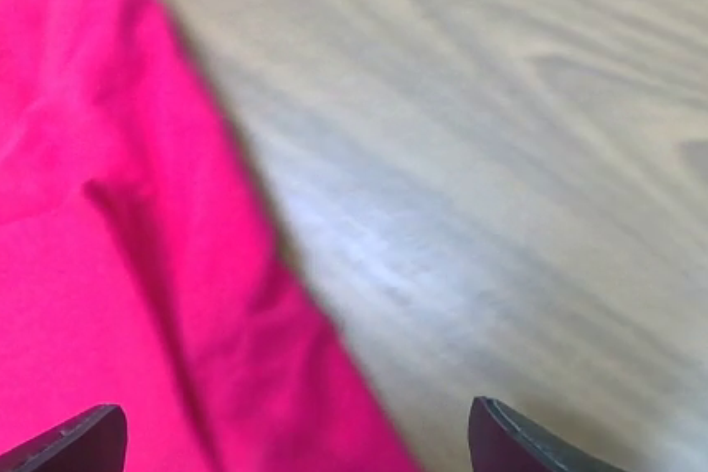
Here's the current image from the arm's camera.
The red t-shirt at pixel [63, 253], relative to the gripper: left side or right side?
left

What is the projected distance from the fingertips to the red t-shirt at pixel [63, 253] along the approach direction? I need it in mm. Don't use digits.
seventy-nine millimetres

